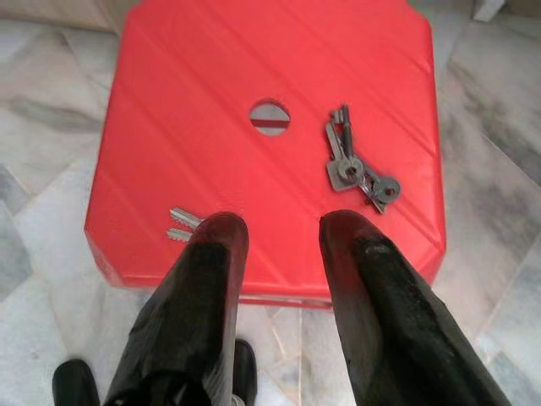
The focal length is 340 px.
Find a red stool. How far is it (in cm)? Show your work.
Location: (201, 61)
Endpoints: (100, 153), (439, 153)
Size in pixels = 439 − 100 = 339 px
Actual size ≈ 25.8 cm
Distance = focal length × actual size ÷ size in pixels = 340 × 25.8 ÷ 339 = 25.9 cm
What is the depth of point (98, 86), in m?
0.795
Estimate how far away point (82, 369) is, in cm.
62.7
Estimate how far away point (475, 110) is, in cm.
75.5
